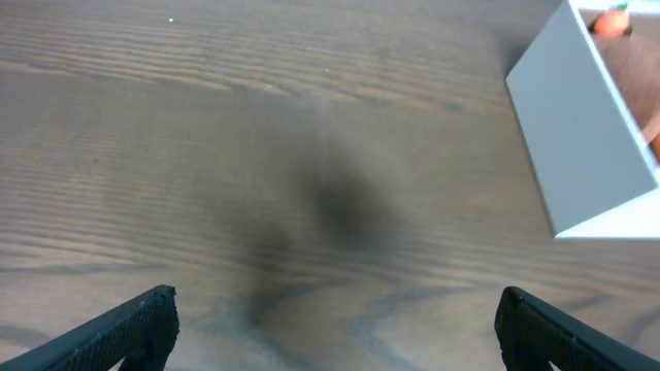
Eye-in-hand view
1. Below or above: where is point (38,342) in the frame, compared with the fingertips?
below
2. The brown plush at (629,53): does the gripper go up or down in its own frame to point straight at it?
up
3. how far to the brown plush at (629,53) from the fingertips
approximately 323 mm
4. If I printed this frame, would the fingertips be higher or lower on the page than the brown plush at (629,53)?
lower
